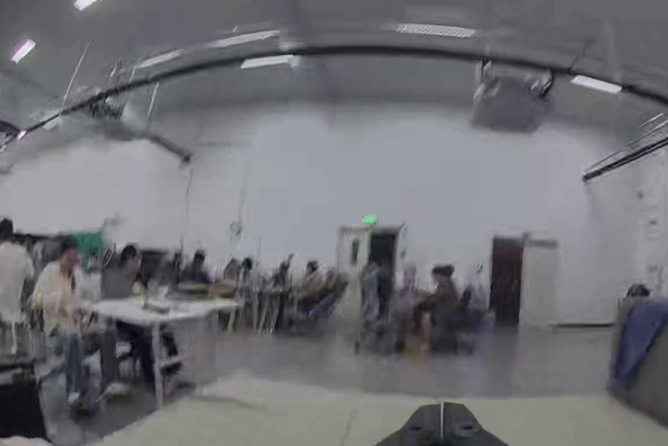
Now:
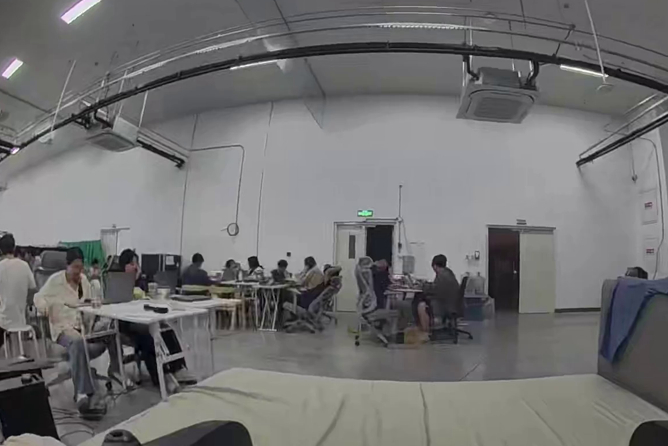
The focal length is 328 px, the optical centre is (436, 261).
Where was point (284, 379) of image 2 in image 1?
[289, 389]
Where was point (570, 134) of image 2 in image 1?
[579, 147]
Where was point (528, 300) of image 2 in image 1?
[529, 313]
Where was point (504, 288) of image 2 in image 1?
[505, 301]
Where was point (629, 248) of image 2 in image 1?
[632, 265]
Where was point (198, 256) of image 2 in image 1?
[199, 254]
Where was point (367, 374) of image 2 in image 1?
[370, 385]
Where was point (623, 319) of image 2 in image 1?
[638, 341]
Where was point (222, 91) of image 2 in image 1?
[232, 87]
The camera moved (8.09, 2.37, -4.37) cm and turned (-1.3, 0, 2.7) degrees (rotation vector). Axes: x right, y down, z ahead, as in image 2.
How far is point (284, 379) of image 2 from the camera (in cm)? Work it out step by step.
Same point in image 1: (289, 389)
Lens distortion: too large to triangulate
Depth ≈ 141.0 cm
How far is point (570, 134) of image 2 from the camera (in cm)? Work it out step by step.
Same point in image 1: (579, 147)
Lens distortion: too large to triangulate
Depth ≈ 773.0 cm
